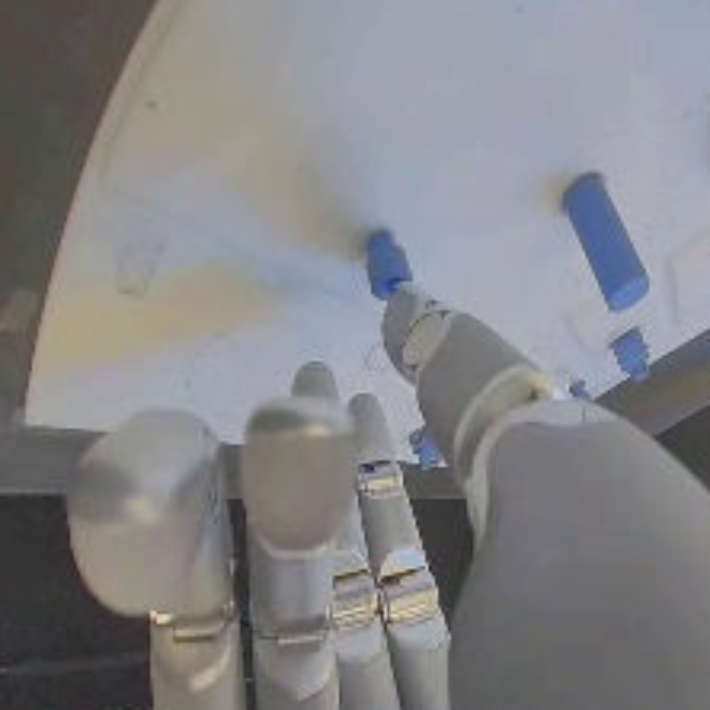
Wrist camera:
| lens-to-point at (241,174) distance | 128 mm |
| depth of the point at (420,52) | 111 mm |
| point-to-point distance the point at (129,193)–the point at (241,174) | 33 mm |
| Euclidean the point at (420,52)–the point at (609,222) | 74 mm |
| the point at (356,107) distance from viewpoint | 121 mm |
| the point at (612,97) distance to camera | 124 mm |
